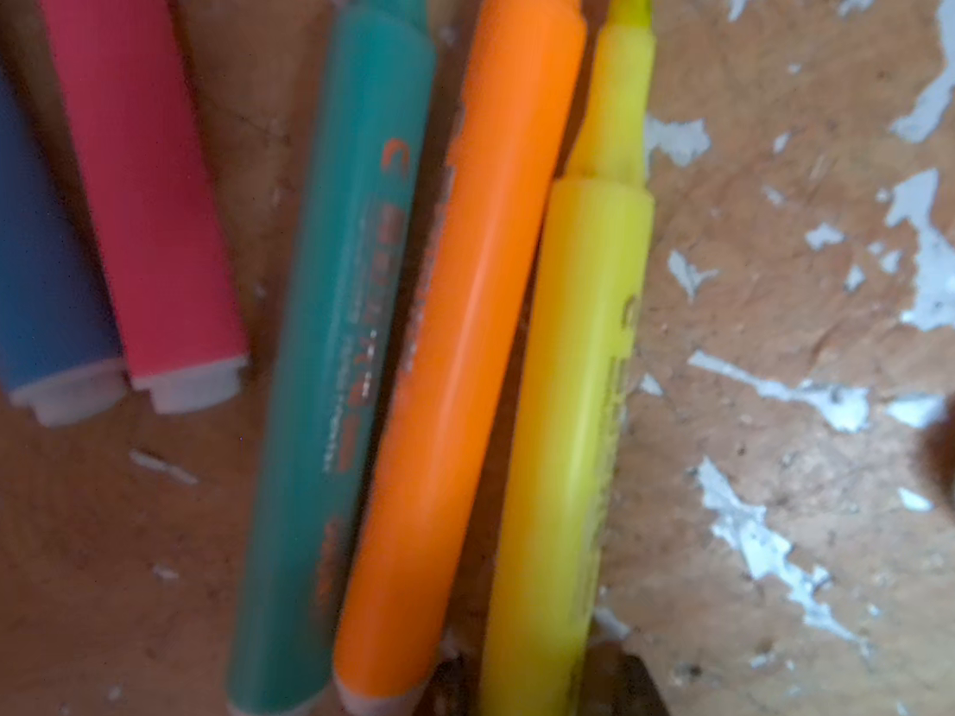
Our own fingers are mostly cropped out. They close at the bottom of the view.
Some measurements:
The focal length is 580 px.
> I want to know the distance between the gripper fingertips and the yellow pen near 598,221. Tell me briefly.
71 millimetres.
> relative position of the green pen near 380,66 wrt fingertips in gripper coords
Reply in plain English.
19 millimetres left, 85 millimetres up and 23 millimetres forward, relative to the hand.
